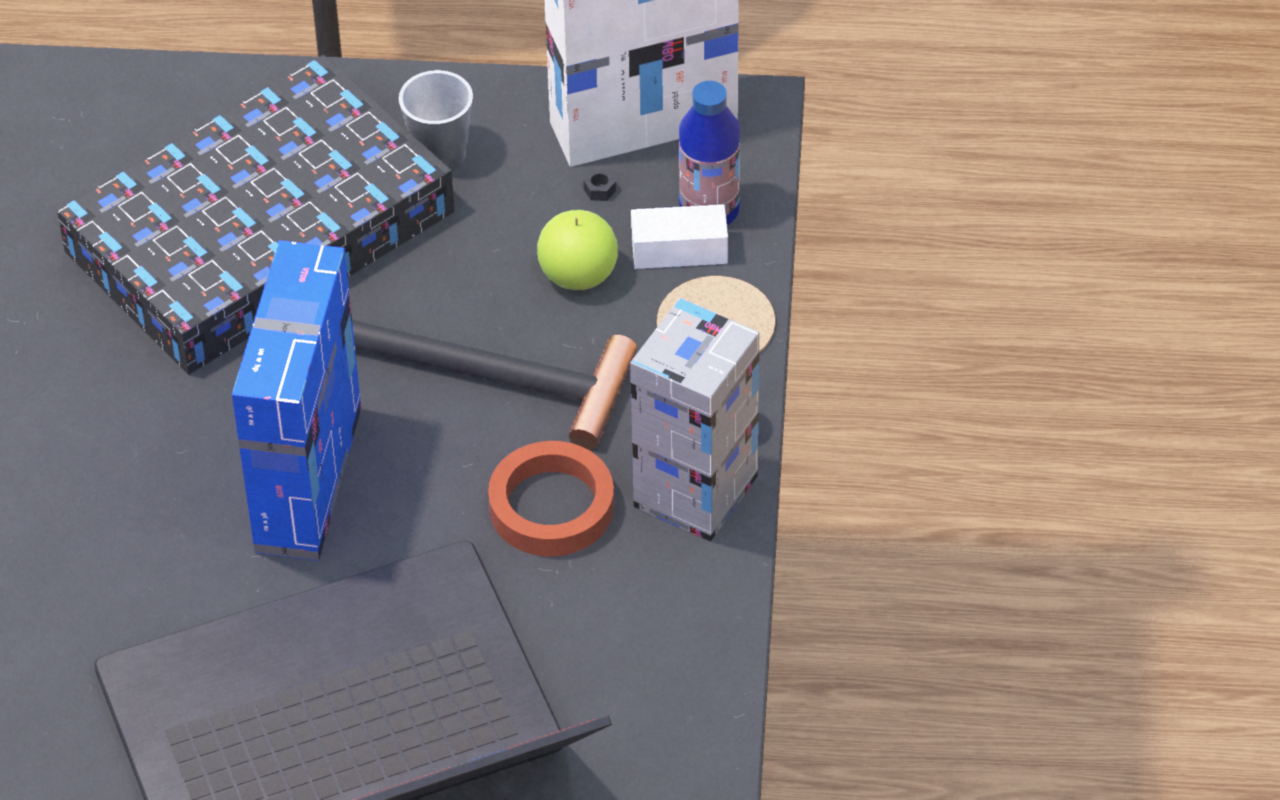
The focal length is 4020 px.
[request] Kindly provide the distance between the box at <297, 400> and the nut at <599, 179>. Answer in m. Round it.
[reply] 0.5 m
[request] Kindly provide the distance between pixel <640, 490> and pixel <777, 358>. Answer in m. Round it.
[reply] 0.2 m
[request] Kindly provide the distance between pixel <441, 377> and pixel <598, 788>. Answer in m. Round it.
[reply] 0.5 m
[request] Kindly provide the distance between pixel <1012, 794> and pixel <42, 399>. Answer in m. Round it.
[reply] 1.2 m
